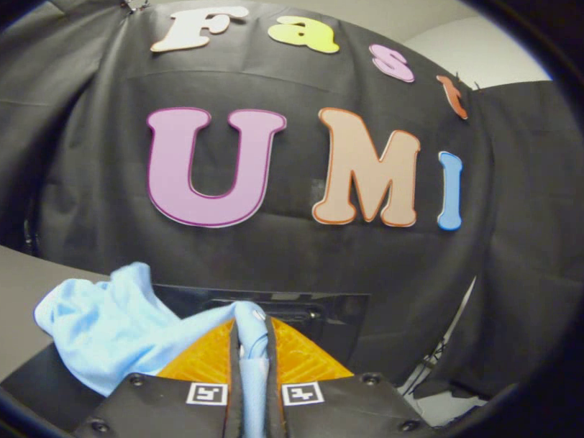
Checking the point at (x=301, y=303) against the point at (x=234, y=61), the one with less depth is the point at (x=301, y=303).
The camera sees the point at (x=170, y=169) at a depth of 45.6 cm.
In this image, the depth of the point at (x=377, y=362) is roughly 64.1 cm.
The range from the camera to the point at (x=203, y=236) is 48.6 cm.
